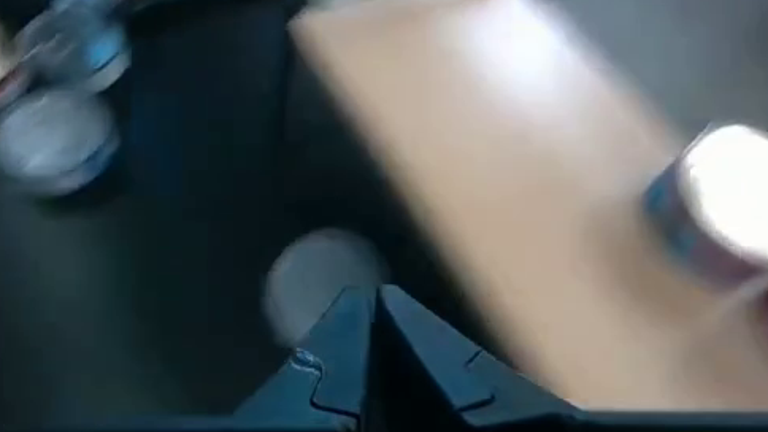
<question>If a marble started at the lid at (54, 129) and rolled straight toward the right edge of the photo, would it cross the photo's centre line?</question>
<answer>Yes.</answer>
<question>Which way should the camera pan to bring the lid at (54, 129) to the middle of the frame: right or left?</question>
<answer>Left.</answer>
